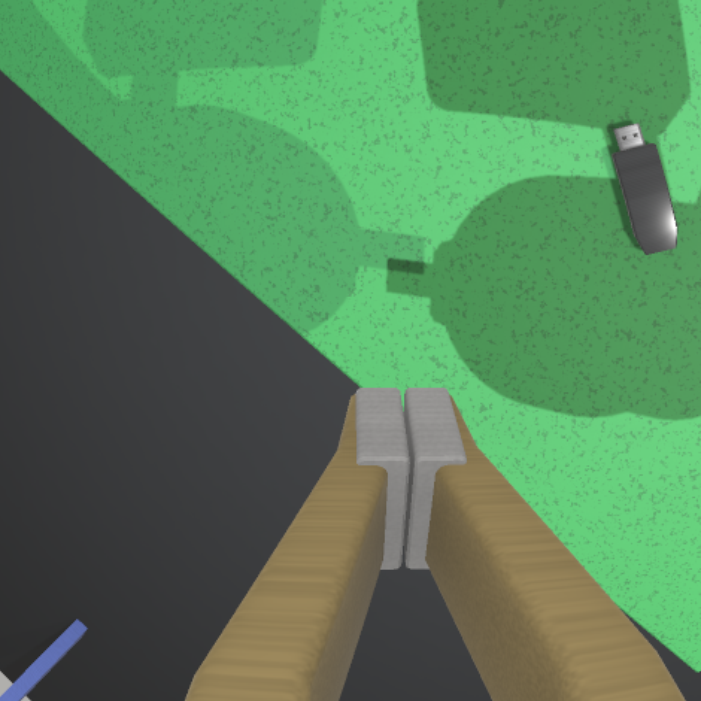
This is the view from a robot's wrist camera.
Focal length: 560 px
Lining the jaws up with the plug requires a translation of 77 millimeters right and 41 millimeters up.
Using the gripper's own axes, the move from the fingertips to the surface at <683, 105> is 90 millimeters right, 69 millimeters up and 68 millimeters forward.
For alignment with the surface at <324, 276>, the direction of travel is left.
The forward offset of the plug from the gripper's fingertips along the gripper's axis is 64 millimeters.
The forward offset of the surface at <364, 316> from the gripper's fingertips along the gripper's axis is 97 millimeters.
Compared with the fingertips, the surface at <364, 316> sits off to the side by 5 millimeters left.
